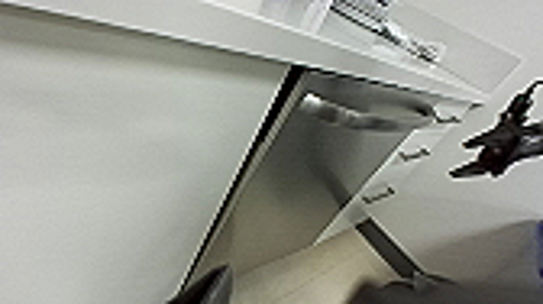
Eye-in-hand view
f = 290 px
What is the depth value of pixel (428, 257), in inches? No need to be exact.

54 inches.

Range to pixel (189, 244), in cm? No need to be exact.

62 centimetres.

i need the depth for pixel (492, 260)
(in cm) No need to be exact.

120 centimetres.

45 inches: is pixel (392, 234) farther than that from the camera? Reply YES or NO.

YES.

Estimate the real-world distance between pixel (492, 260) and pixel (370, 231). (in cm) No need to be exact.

52 centimetres.

